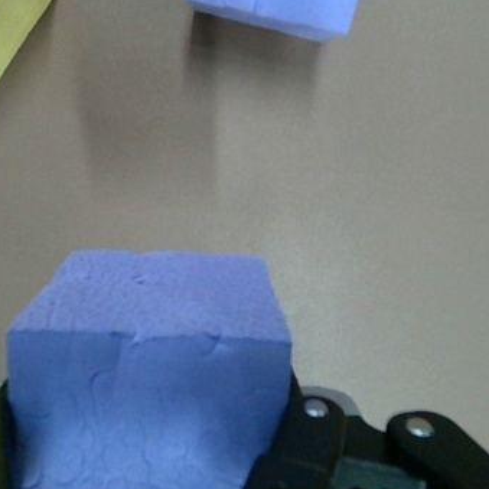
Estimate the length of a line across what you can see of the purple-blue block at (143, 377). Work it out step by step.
Physical span ≈ 5.7 cm
Opposite edges: (9, 377), (289, 377)
Span in the image = 289 - 9 = 280 px
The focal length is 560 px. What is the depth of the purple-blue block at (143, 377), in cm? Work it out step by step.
Depth = focal length × physical span / span in the image = 560 × 5.7 / 280 = 11.4 cm
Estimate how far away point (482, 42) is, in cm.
26.0
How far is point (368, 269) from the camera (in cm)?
28.2
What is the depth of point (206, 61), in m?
0.27
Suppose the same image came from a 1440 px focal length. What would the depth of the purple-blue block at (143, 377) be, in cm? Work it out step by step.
Depth = focal length × physical span / span in the image = 1440 × 5.7 / 280 = 29.3 cm
